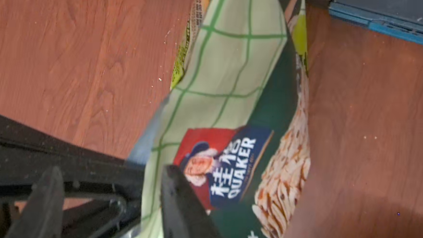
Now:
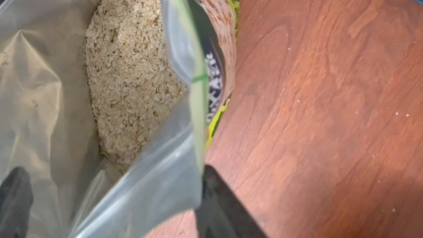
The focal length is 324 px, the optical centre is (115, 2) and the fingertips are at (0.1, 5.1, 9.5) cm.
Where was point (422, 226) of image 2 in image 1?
out of view
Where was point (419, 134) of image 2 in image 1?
[392, 156]
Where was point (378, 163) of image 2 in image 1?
[359, 192]
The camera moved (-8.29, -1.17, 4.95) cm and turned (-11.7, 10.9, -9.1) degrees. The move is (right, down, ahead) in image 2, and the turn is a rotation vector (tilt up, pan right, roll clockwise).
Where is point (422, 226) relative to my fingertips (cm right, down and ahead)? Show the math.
In image 1: out of view, so can't triangulate
Depth ≈ 22.4 cm
Right of the camera ≈ 21.4 cm
Down from the camera ≈ 14.5 cm
Offset = (right, down, depth) - fingertips = (21.4, 14.5, 22.4) - (0.1, 5.1, 9.5) = (21.3, 9.4, 12.9) cm
If I closed now, would that point be between the fingertips? no
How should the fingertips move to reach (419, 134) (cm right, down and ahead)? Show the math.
In image 1: (392, 156)
Lens distortion: small
With the camera's turn undone = (392, 156) rotated by (11.7, -10.9, 9.1) degrees = (267, 98)
Disparity in x = 267 - 419 = -152 px
Pixels from centre = 267 - 115 = 152 px
Depth = (focal length * move right - pixels from centre * move ahead) / disparity = (324 * (-8.29) - 152 * 4.95) / (-152) = (-2685.96 - 752.4) / (-152) = -3438.36 / (-152) = 22.6 cm
Right of the camera ≈ 21.4 cm
Down from the camera ≈ 8.6 cm
Offset = (right, down, depth) - fingertips = (21.4, 8.6, 22.6) - (0.1, 5.1, 9.5) = (21.3, 3.5, 13.1) cm
If I closed now, would that point be between the fingertips? no
